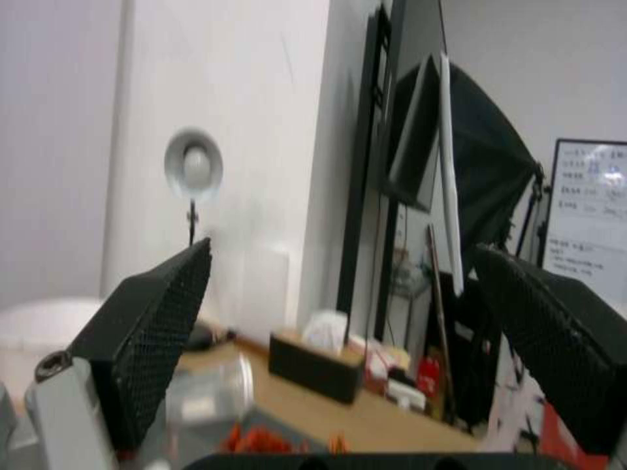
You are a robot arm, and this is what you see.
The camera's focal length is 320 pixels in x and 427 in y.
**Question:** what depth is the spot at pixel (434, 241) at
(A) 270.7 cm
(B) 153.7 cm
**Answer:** A

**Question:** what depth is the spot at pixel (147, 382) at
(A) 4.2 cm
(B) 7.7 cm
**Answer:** B

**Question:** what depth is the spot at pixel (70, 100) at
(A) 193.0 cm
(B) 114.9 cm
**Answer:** B

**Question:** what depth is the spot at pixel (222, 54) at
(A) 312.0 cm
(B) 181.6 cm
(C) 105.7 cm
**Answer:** C

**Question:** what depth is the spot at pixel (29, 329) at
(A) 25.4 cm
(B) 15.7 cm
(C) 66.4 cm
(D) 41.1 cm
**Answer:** C

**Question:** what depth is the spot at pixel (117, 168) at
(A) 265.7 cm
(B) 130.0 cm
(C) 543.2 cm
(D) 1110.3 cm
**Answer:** B

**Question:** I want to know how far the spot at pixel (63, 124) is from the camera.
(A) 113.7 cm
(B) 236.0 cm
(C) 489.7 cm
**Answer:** A

